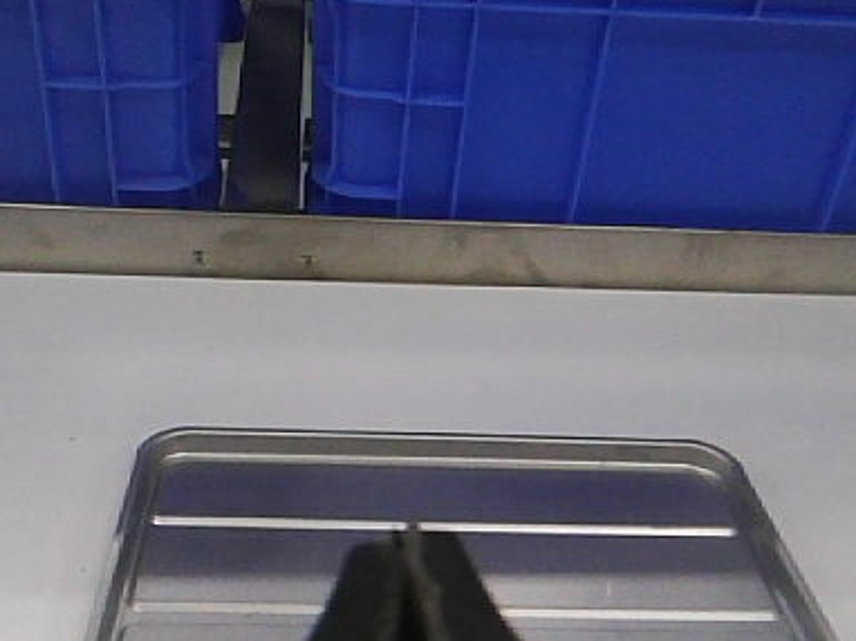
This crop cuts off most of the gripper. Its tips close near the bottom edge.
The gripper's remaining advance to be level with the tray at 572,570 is 24 cm.
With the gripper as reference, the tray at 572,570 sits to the right.
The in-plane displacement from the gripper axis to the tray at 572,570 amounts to 6 cm to the right and 15 cm down.
